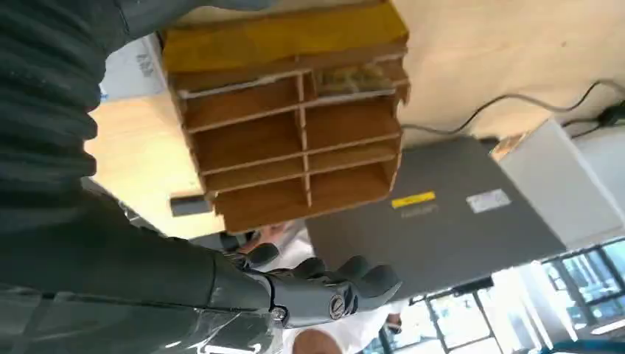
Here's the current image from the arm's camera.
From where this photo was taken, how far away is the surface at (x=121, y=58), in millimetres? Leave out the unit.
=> 249
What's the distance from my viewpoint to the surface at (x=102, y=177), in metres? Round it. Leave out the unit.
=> 0.42
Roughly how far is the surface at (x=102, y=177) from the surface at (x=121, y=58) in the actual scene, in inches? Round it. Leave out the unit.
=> 9
